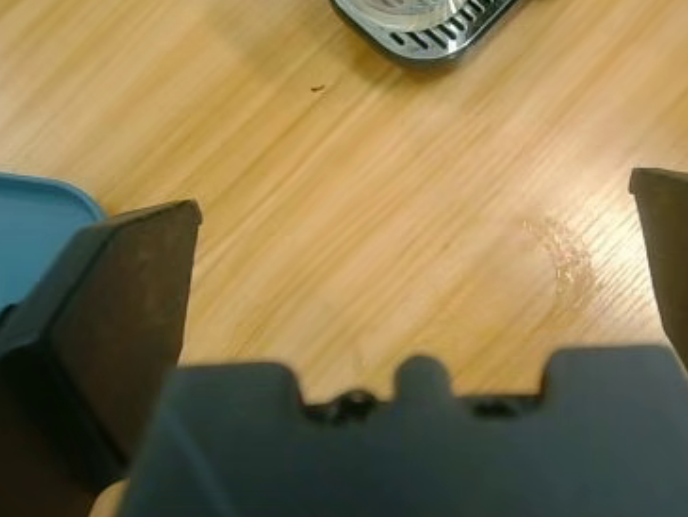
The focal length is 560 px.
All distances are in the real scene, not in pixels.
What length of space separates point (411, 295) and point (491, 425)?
0.211 metres

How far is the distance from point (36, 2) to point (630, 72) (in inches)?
11.91

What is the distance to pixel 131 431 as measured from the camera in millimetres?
94

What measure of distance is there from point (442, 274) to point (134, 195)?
0.498ft

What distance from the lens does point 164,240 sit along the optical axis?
11.0 cm

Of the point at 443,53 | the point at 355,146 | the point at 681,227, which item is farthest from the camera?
the point at 355,146

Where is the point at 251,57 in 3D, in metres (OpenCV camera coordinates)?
(-0.046, -0.100, 0.285)

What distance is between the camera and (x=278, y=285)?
26.8 centimetres

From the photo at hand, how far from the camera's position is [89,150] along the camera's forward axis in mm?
288

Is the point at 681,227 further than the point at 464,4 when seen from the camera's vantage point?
No

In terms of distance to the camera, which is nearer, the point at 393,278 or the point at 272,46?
the point at 393,278

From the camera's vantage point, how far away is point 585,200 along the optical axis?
0.840ft

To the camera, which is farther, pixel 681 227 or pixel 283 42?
pixel 283 42

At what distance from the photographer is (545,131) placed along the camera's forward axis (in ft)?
0.862

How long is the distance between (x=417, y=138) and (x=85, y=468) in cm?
21.4

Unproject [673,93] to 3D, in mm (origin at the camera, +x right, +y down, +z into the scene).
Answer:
(163, -82, 257)

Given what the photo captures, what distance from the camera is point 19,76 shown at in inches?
11.68

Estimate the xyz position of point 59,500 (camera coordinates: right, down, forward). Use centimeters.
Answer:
(-3.9, 3.4, 8.4)

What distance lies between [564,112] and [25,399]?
25.3cm

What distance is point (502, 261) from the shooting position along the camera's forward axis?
25.7 cm

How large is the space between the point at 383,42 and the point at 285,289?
0.122m

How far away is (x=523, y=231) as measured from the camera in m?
0.258

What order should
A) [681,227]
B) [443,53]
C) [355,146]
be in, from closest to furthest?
[681,227]
[443,53]
[355,146]
